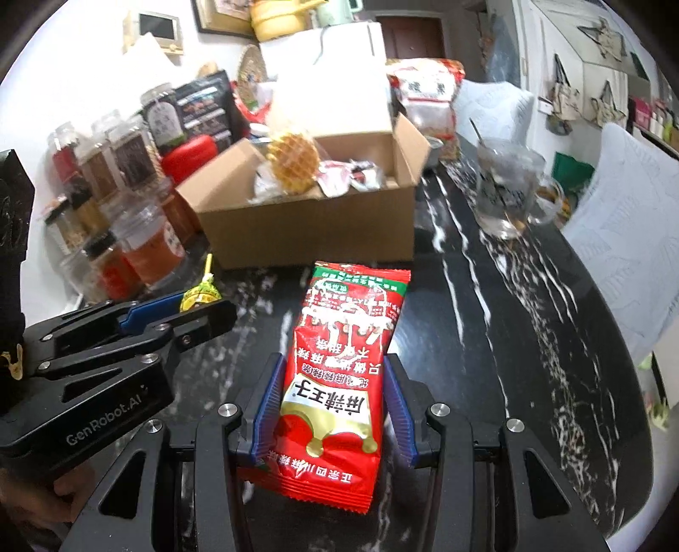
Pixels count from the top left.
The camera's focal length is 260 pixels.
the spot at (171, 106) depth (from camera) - 26.3 cm.
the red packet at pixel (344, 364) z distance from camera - 11.7 cm.
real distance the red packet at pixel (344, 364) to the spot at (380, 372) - 1.7 cm.
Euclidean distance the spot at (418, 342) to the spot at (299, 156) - 26.5 cm.
